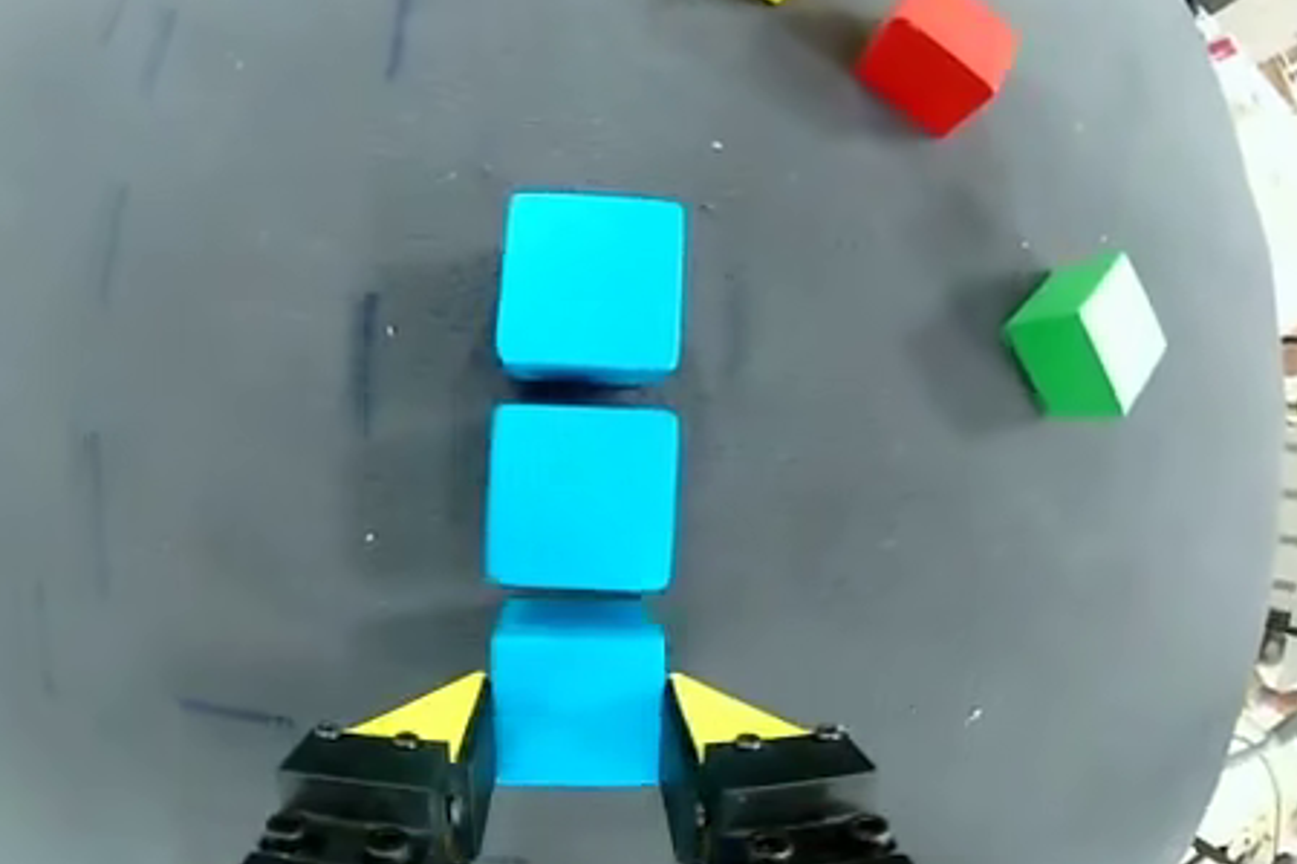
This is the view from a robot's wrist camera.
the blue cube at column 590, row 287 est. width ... 0.03 m
